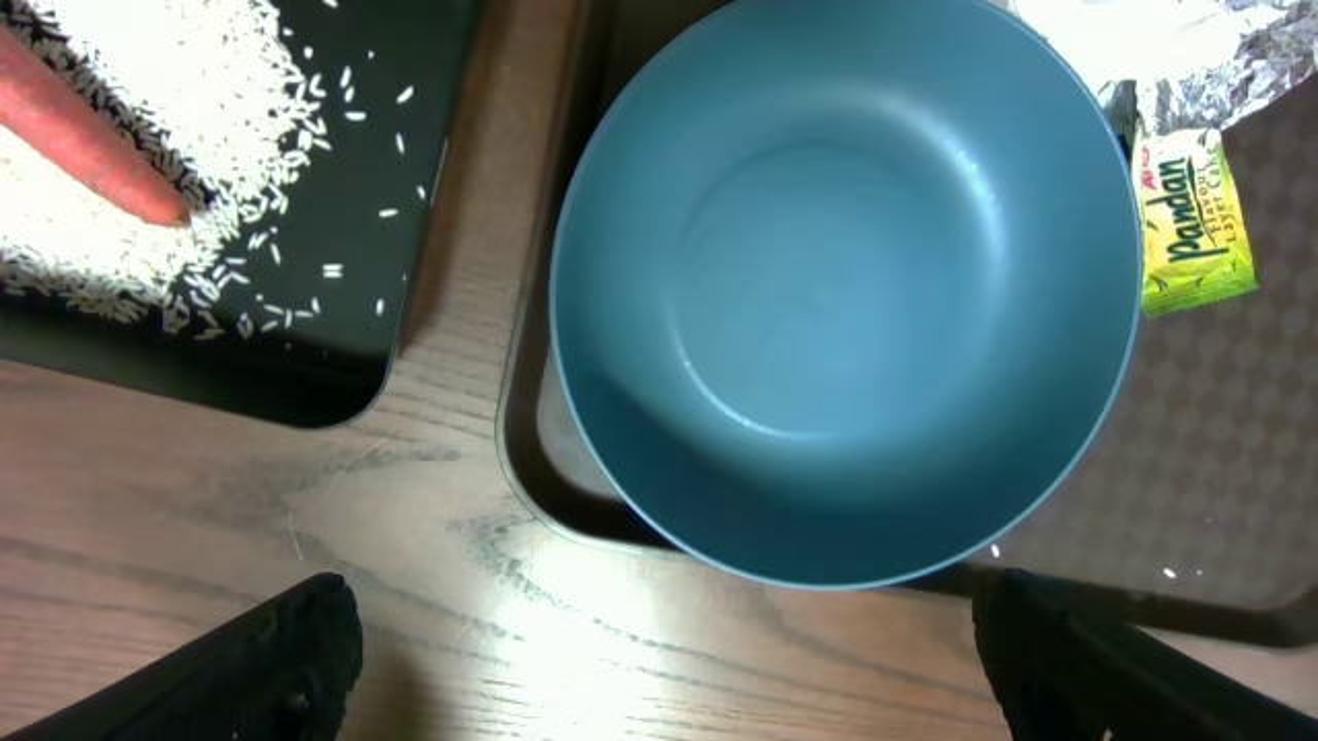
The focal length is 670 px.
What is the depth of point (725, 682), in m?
0.30
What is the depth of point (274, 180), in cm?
23.8
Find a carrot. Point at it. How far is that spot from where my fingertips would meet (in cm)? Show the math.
Where the fingertips would meet: at (656, 608), depth ≈ 9.5 cm
Carrot: at (52, 120), depth ≈ 21.0 cm
Forward = object depth - fingertip depth = 21.0 - 9.5 = 11.5 cm
Right of the fingertips ≈ -19.2 cm
Down from the fingertips ≈ -11.3 cm
Straight-line distance = √(forward² + right² + down²) = √(11.5² + (-19.2)² + (-11.3)²) = 25.1 cm
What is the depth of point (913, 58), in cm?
23.5
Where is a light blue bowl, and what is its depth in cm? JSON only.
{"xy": [845, 301], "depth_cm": 27.1}
